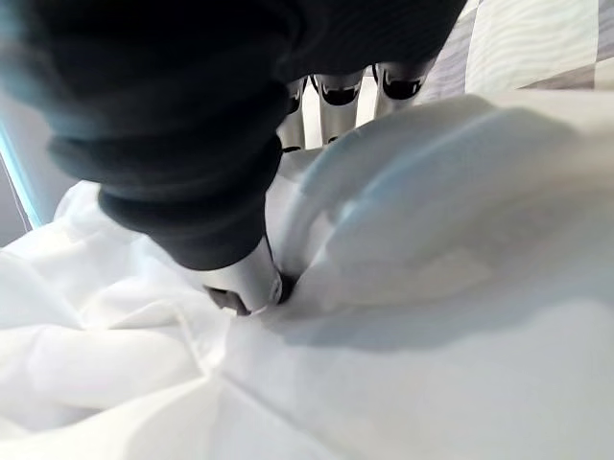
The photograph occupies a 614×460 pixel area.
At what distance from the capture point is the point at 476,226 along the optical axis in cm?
10.1

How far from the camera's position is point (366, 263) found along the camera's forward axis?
10.7cm

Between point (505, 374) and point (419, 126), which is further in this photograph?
point (419, 126)

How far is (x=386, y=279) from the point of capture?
105 millimetres

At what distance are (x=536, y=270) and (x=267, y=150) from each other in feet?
0.28

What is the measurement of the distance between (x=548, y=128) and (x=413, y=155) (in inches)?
1.63

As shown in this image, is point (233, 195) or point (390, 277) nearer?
point (233, 195)

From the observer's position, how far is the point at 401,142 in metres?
0.12

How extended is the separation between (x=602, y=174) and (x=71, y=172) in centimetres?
14.5

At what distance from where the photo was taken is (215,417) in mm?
111

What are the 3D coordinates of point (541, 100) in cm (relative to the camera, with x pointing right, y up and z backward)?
(8.8, 5.1, -10.7)

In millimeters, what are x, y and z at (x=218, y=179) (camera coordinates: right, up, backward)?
(-16, 14, -66)

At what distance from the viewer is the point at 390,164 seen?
0.12m

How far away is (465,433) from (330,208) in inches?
3.26

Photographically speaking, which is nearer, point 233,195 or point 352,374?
point 233,195

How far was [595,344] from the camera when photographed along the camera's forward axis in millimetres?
77

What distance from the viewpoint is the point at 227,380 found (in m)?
0.12

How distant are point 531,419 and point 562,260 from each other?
1.82 inches

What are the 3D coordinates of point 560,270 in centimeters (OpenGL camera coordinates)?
(7.8, -0.8, -8.8)

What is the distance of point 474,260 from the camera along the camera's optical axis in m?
0.10

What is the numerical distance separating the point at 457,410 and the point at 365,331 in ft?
0.11
